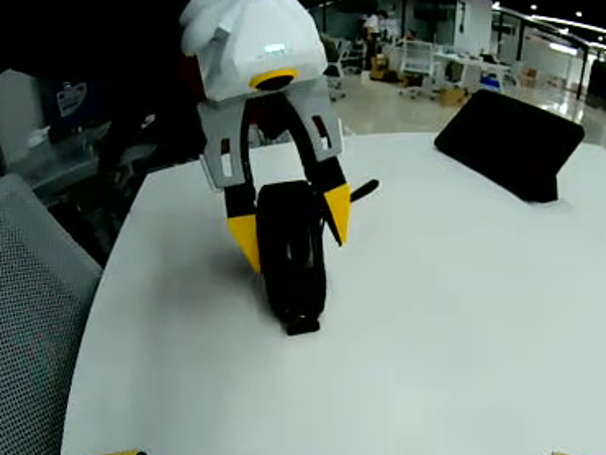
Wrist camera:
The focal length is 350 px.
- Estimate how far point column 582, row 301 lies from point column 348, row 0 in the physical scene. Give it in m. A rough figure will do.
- It comes to 6.04m.
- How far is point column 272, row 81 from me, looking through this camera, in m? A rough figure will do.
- It's about 0.19m away.
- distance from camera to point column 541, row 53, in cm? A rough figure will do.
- Roughly 407cm.
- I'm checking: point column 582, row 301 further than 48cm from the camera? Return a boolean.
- False
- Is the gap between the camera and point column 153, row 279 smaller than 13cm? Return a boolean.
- False
